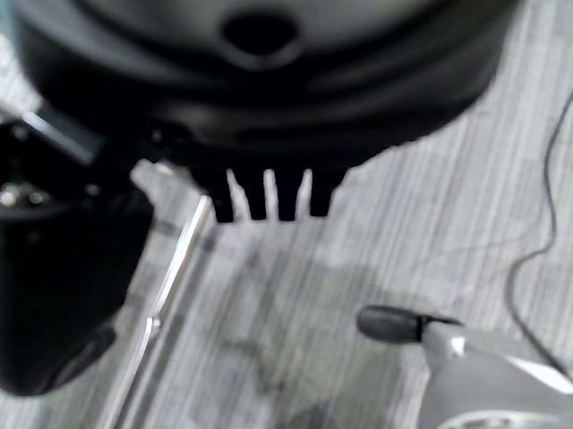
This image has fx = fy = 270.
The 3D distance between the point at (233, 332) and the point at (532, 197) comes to 72.6 centimetres.
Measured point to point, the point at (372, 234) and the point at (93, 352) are 59.4 centimetres apart.
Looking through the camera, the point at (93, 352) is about 8.7 centimetres away.
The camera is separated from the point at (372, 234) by 62.0 centimetres.
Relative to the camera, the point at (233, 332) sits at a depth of 62.8 centimetres.
